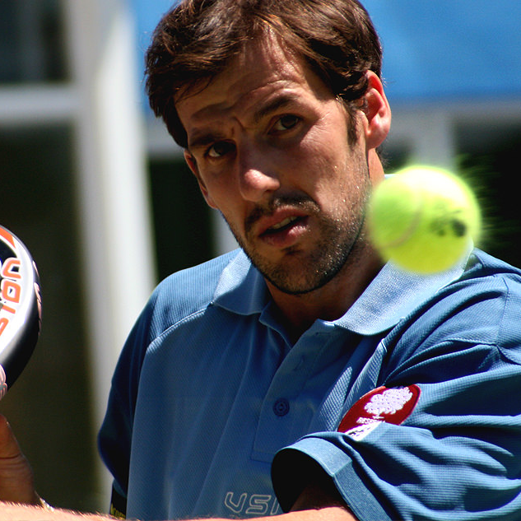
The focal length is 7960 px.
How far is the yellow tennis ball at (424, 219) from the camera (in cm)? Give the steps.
Opposite edges: (366, 219), (482, 219)
Real span ≈ 8.4 cm
Apparent span = 482 - 366 = 116 px
Distance = focal length × real span / apparent span = 7960 × 8.4 / 116 = 576.4 cm
